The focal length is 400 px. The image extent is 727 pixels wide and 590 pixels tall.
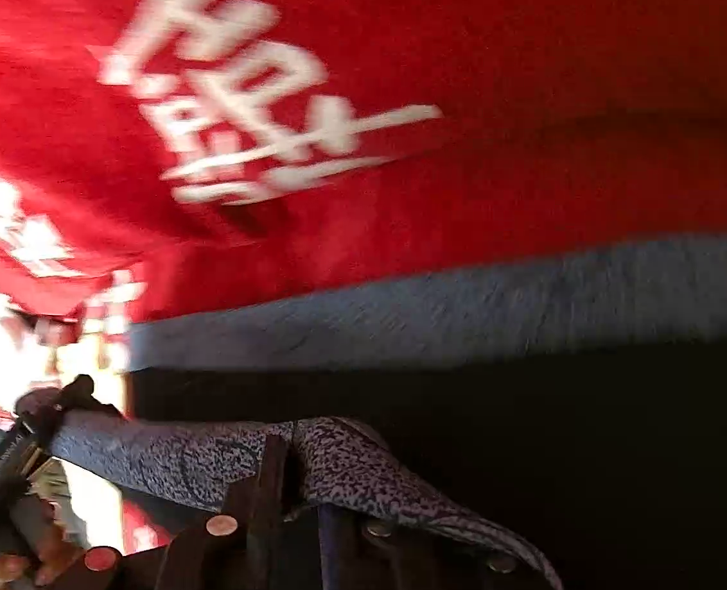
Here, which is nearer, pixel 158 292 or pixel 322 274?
pixel 322 274

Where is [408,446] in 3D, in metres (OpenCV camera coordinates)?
(0.022, 0.068, 0.170)

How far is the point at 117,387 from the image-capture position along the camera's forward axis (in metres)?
0.438

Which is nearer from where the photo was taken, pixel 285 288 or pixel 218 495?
pixel 218 495

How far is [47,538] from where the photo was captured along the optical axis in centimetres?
17.2

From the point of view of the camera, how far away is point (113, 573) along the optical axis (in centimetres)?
5.1

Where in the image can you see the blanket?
[437, 72]

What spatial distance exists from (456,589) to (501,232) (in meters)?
0.136

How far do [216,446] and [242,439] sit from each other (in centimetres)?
1.4

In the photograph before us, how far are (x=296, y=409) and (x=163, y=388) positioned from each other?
0.188m

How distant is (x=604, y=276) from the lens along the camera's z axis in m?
0.132

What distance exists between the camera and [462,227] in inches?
6.81

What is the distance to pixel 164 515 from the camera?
0.976 ft

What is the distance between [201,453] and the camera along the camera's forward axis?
0.149 metres

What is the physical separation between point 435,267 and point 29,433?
0.929ft

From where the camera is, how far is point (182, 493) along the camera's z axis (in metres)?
0.145

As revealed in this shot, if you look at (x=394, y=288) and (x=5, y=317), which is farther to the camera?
(x=5, y=317)

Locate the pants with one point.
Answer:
(502, 298)

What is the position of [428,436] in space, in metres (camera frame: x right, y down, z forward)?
(0.030, 0.061, 0.165)
